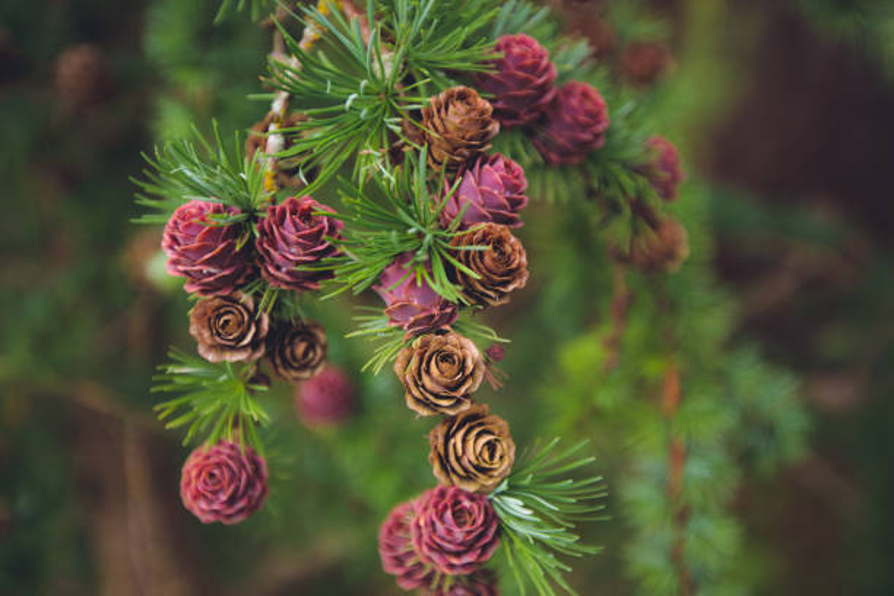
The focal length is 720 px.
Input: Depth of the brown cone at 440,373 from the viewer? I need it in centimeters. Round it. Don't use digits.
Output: eighteen centimetres
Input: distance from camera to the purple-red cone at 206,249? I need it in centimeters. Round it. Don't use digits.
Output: nineteen centimetres
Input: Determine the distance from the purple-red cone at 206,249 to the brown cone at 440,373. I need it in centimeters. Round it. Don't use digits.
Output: seven centimetres
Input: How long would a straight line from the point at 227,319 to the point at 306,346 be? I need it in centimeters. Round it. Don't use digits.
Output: two centimetres
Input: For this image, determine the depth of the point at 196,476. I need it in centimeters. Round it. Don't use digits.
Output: twenty centimetres
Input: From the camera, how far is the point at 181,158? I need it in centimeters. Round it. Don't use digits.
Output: nineteen centimetres
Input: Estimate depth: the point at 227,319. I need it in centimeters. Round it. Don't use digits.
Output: nineteen centimetres
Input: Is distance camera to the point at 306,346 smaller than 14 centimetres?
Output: no
